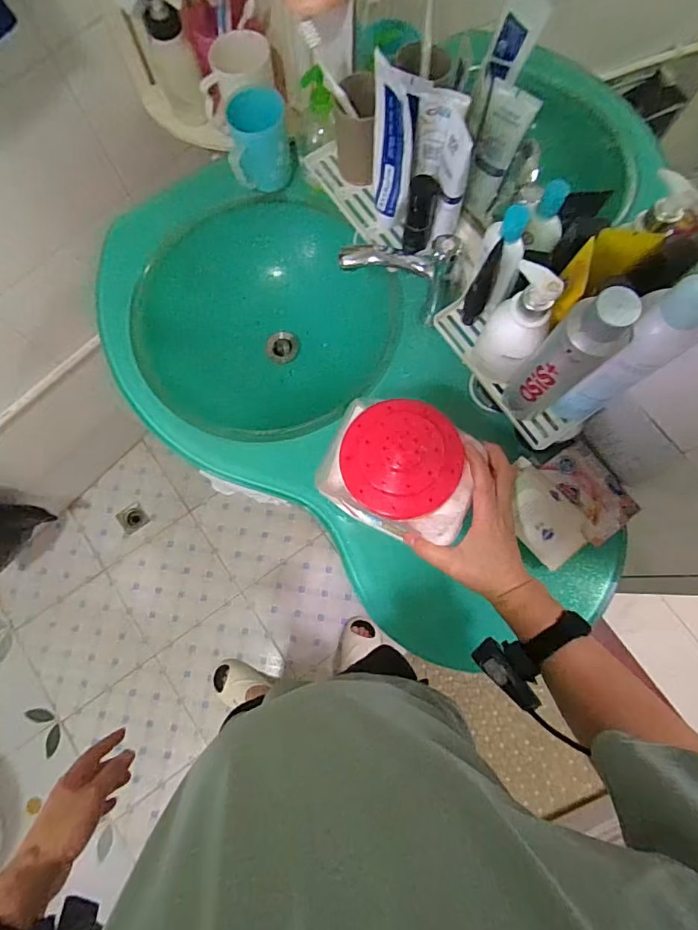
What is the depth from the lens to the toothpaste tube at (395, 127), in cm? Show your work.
Edge pixels: (389, 61), (388, 228)
Actual span across the view ≈ 19.1 cm
Apparent span = √((389 - 388)² + (228 - 61)²) = 167 px
Focal length ≈ 470 px
Depth = focal length × actual span / apparent span = 470 × 19.1 / 167 = 53.8 cm
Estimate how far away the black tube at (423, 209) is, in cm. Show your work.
Edge pixels: (426, 174), (414, 254)
Actual span across the view ≈ 9.9 cm
Apparent span = √((426 - 414)² + (254 - 174)²) = 81 px
Depth = focal length × actual span / apparent span = 470 × 9.9 / 81 = 57.4 cm
